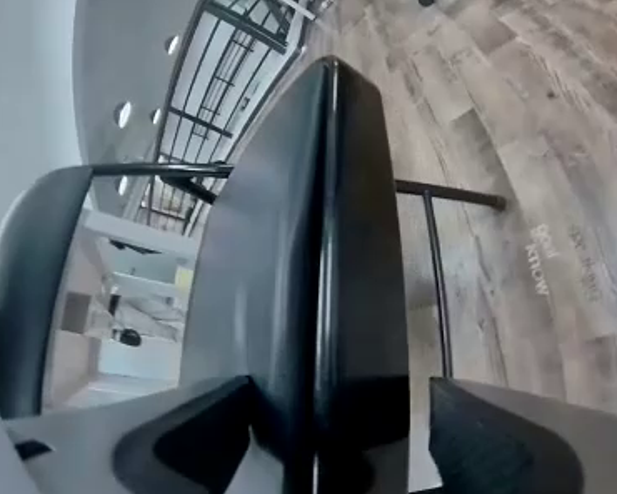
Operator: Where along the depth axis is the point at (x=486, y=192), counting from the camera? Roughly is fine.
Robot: 16 in.
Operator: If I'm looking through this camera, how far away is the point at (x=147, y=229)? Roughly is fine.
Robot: 26 in.
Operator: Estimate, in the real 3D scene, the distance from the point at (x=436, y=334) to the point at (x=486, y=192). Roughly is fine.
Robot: 12 in.
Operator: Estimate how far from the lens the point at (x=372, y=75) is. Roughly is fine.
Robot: 34 in.
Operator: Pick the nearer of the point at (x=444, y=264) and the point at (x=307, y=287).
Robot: The point at (x=307, y=287).
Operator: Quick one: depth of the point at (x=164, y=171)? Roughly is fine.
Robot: 16 in.
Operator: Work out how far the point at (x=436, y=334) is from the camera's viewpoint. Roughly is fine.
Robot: 17 in.
